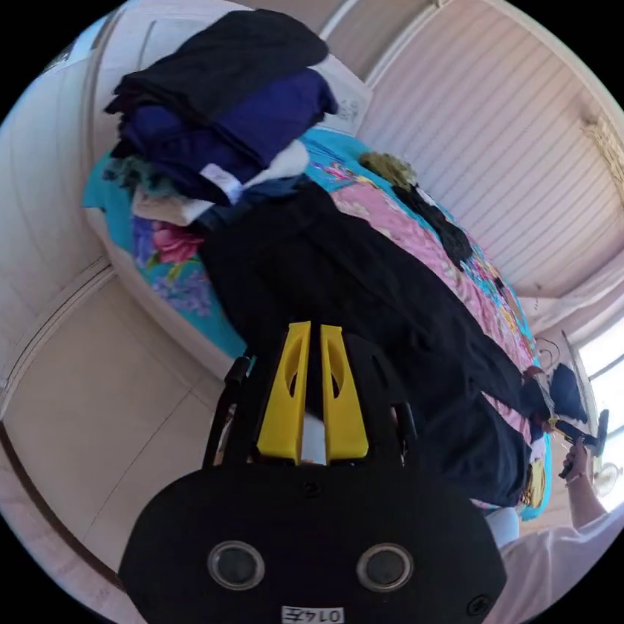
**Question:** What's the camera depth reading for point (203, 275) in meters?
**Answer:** 0.311 m.

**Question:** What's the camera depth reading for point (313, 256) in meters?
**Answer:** 0.341 m.

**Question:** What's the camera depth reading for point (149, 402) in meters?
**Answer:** 0.617 m.

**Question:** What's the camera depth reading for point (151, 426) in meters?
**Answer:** 0.575 m.

